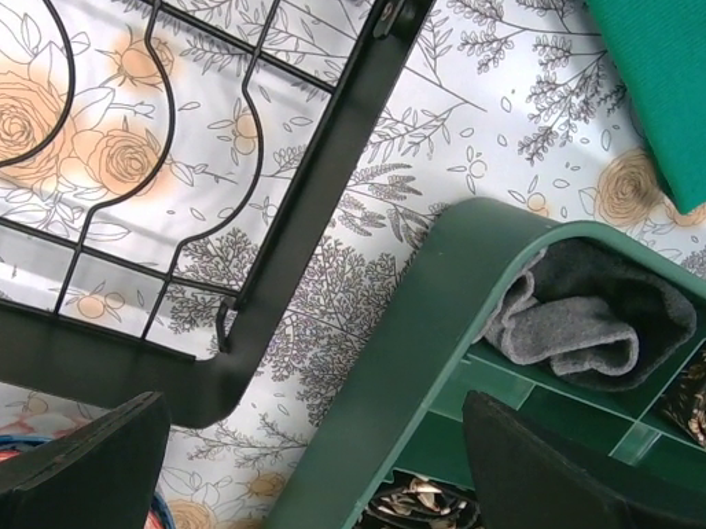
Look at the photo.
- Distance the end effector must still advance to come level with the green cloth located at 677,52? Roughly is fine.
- 14 centimetres forward.
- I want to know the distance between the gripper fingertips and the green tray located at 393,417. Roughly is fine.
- Around 7 centimetres, I'd say.
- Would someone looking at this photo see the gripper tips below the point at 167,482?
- No.
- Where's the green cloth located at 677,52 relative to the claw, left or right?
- Right for the green cloth located at 677,52.
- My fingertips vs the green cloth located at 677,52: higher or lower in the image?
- The fingertips are lower in the image.
